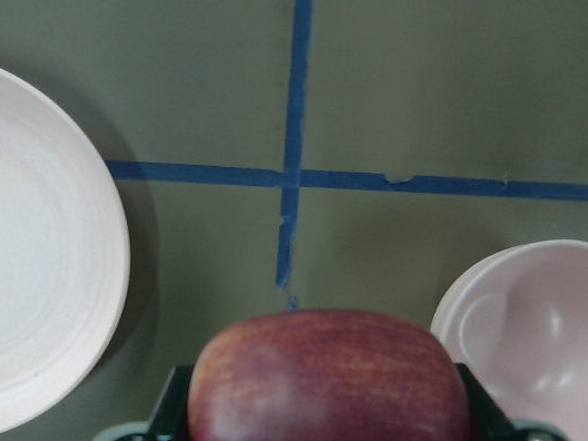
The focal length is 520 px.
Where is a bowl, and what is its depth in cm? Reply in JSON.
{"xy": [545, 335], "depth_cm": 31.7}
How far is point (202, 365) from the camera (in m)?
0.137
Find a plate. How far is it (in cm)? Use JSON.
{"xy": [10, 246], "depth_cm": 28.1}
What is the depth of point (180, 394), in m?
0.137
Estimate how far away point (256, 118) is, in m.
0.286
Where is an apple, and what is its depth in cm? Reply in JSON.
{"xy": [330, 419], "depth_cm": 11.5}
